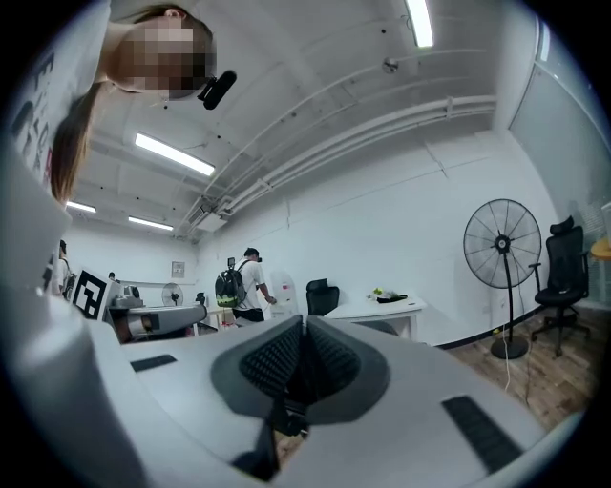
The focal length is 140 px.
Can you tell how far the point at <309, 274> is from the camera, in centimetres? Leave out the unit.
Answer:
219.1
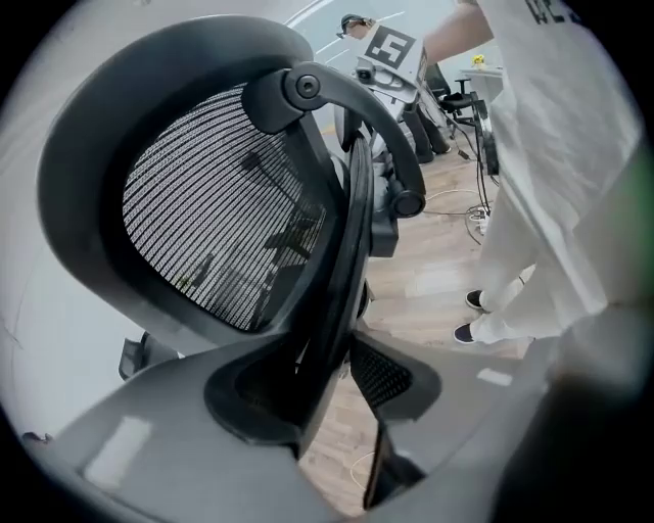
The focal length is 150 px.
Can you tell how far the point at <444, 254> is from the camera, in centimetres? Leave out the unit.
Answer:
90.6
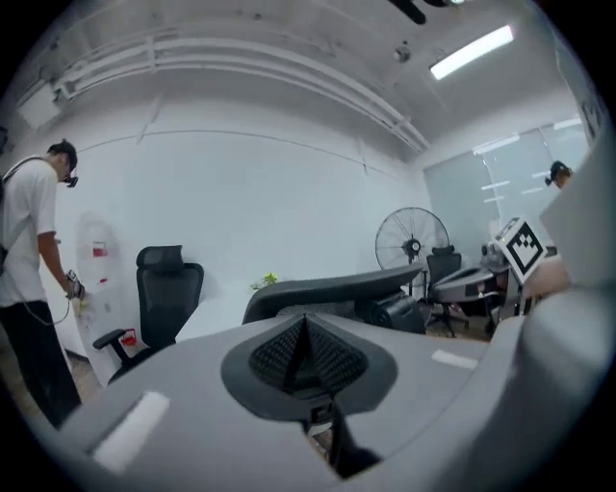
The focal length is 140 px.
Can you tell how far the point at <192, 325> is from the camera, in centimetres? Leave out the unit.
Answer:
50.4
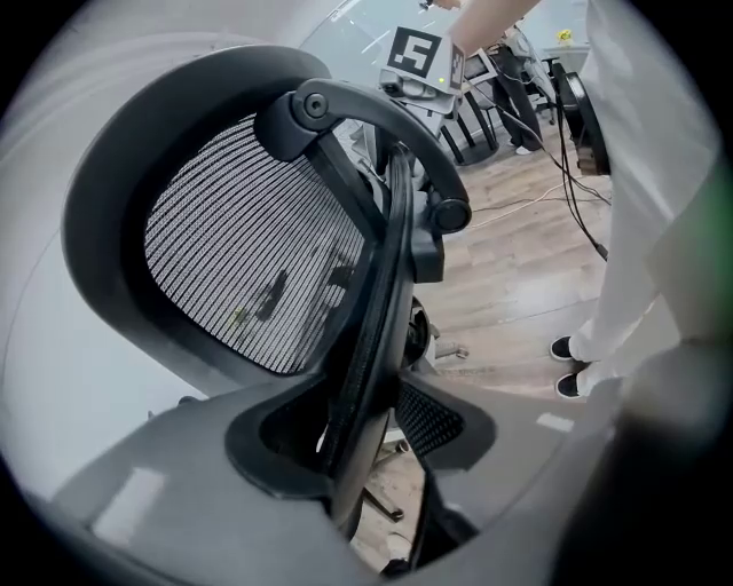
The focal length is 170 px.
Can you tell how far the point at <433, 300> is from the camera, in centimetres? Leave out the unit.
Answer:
121.7
